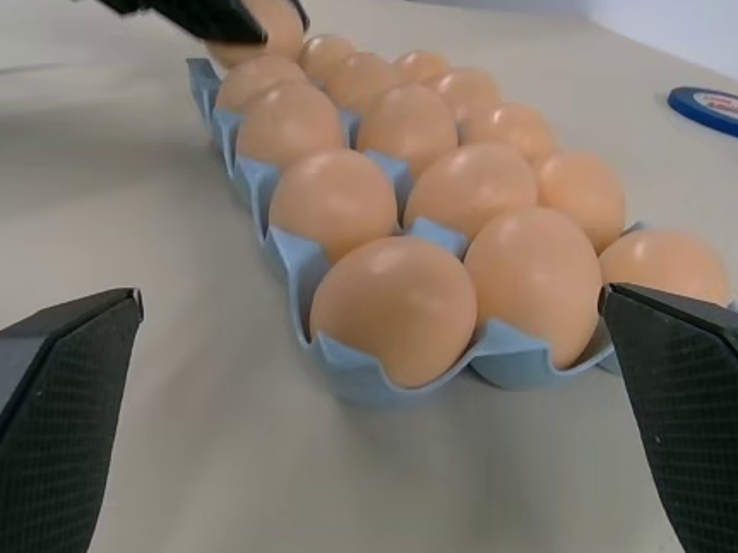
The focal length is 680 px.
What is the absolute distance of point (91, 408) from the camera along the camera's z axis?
82mm

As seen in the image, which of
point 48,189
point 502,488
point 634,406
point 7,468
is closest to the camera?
point 7,468

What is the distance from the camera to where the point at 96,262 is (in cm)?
22.0

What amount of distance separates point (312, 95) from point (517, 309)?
11.3 cm

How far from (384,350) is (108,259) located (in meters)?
0.113

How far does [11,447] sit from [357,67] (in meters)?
0.255

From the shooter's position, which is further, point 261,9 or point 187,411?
point 261,9

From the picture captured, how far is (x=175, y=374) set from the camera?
0.601 ft

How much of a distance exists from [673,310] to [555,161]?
16.1 centimetres

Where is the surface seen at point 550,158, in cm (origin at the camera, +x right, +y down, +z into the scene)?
(6.5, -4.2, 24.3)

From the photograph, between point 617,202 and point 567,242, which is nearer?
point 567,242

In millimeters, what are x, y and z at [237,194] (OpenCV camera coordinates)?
(-55, -34, 280)

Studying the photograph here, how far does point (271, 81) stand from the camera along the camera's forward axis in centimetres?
25.9

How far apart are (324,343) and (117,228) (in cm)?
11.8

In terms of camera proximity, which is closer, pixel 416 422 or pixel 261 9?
pixel 416 422

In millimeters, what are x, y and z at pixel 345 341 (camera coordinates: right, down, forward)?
(-6, 16, 163)

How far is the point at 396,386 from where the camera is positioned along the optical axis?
6.52 inches

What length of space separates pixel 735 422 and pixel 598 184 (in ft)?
0.564

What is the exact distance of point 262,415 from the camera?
0.177 metres

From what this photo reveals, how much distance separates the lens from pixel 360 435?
0.178 metres

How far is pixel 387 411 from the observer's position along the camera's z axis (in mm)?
186

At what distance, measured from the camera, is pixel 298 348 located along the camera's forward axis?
203 millimetres

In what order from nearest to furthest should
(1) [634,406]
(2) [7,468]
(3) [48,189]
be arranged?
(2) [7,468], (1) [634,406], (3) [48,189]
